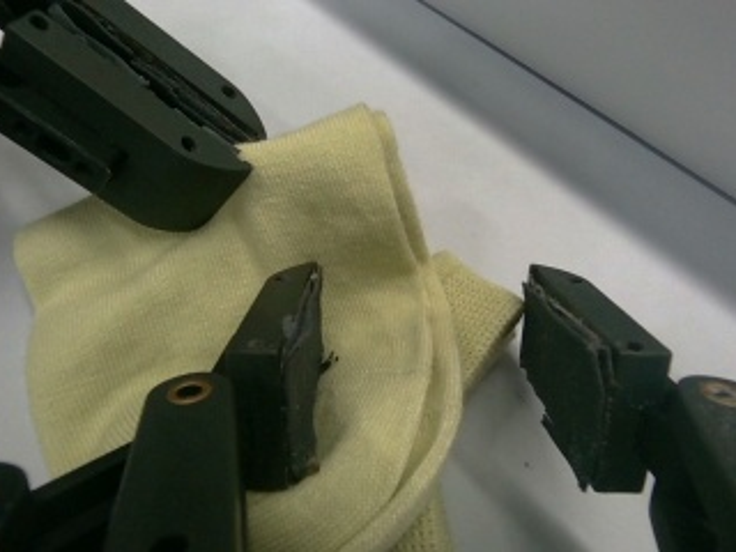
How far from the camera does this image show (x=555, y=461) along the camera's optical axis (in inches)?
4.01

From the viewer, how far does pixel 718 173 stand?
129mm

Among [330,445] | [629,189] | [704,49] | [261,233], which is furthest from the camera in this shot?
[629,189]

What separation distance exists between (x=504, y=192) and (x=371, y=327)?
0.236 ft

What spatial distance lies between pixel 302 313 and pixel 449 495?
53mm

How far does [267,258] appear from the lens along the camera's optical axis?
0.093 metres

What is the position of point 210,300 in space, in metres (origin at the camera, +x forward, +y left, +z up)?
(0.096, 0.030, -0.005)

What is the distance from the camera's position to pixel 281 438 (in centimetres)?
6.3

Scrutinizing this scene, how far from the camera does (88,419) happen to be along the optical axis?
0.298ft

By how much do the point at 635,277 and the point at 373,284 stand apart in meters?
0.074

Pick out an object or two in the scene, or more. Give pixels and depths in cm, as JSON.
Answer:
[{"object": "cloth", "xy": [157, 300], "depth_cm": 9.6}]

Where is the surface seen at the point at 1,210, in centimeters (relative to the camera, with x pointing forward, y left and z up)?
(14.0, 10.2, 1.8)

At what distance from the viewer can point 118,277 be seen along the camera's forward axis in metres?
0.100

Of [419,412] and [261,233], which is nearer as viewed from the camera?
[419,412]

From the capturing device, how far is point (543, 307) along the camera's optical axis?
3.25 inches

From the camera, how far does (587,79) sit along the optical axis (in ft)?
0.473

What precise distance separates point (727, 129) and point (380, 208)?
9.6 centimetres

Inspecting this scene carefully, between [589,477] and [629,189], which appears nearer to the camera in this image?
[589,477]
